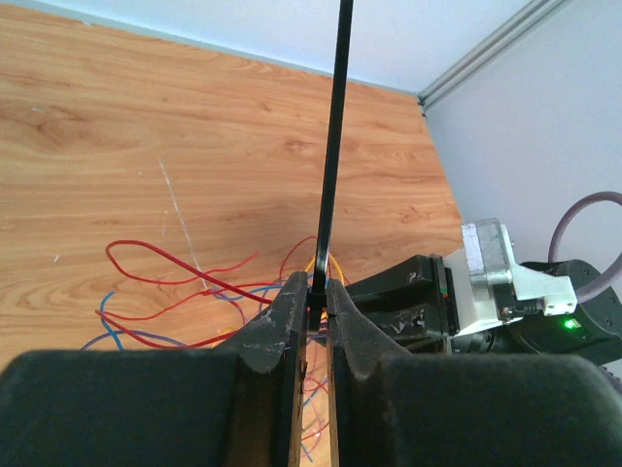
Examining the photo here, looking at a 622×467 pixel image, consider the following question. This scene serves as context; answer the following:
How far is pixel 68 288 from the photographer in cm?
35.0

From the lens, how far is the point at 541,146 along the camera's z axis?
70.1 centimetres

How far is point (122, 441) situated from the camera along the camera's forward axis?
0.029m

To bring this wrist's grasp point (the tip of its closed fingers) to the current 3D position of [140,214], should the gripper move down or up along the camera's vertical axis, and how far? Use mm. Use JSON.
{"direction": "up", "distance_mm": 43}

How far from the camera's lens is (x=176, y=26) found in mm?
528

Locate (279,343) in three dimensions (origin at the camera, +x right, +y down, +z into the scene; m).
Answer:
(-0.008, 0.023, 0.082)

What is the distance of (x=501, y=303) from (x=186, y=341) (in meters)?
0.305

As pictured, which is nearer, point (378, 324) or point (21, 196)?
point (378, 324)

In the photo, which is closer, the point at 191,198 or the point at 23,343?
the point at 23,343

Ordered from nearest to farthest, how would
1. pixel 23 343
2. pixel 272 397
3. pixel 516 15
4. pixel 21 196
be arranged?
1. pixel 272 397
2. pixel 23 343
3. pixel 21 196
4. pixel 516 15

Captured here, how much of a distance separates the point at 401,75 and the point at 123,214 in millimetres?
634

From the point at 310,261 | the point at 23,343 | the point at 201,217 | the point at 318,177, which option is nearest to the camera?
the point at 23,343

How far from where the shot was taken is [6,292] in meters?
0.324

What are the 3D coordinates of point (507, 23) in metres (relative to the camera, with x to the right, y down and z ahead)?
(0.364, -0.405, 0.714)

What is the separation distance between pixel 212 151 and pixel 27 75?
0.203 m

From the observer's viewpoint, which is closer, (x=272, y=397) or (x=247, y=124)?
(x=272, y=397)

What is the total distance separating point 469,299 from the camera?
0.245m

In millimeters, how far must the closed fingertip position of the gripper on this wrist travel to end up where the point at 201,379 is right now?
114

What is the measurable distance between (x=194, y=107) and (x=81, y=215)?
20.6 cm

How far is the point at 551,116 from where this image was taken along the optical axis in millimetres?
685

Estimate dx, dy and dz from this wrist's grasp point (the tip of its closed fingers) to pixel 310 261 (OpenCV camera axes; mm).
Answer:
(-8, 14, 365)

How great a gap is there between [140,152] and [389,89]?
21.16 inches

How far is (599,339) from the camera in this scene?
252mm

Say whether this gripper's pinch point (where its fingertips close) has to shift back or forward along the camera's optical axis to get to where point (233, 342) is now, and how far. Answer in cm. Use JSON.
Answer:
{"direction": "back", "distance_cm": 6.7}

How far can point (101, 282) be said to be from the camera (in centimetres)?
36.7

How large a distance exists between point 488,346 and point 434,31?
614mm

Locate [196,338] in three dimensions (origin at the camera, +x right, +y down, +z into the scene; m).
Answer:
(-0.126, 0.106, 0.398)
